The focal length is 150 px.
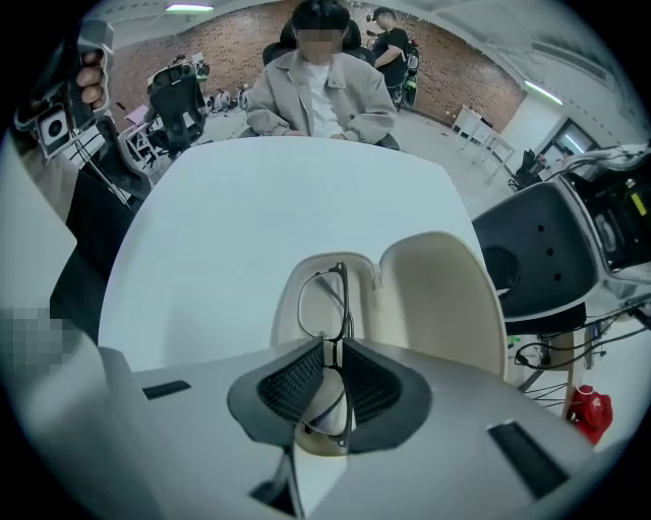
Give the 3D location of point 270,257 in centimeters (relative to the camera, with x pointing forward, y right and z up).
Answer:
(15.4, -6.2, 0.5)

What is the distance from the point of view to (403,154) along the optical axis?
0.259 metres

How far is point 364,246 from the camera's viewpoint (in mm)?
168

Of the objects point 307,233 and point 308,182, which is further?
point 308,182

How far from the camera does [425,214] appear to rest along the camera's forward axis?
0.651 ft

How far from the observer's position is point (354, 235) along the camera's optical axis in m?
0.173

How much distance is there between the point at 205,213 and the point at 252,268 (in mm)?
114

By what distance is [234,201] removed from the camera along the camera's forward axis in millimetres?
178

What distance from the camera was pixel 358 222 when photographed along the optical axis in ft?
0.590

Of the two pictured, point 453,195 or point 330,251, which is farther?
point 453,195

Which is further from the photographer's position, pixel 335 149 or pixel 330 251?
pixel 335 149

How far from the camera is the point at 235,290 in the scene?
0.137 meters

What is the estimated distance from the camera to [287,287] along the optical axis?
0.460 feet

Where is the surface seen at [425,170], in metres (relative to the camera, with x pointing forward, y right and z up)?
(0.248, 0.190, 0.182)

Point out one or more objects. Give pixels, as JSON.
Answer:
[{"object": "lid", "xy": [437, 295]}]

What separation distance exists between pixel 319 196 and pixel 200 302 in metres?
0.186

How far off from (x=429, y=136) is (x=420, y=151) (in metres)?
1.000

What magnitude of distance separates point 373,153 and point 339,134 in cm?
34.9
